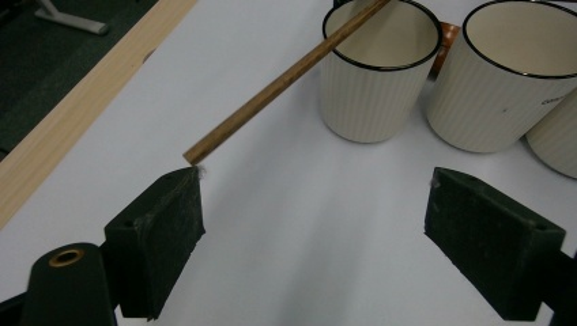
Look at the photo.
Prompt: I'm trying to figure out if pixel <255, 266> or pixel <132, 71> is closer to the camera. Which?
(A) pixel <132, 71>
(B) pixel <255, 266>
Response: B

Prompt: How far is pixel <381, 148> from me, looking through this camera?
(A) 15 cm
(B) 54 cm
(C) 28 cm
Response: C

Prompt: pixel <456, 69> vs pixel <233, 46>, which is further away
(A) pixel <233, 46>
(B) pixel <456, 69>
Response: A

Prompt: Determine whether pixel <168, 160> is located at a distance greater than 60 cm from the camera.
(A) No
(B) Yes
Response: A

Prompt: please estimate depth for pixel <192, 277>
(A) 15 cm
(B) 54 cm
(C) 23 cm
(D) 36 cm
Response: C

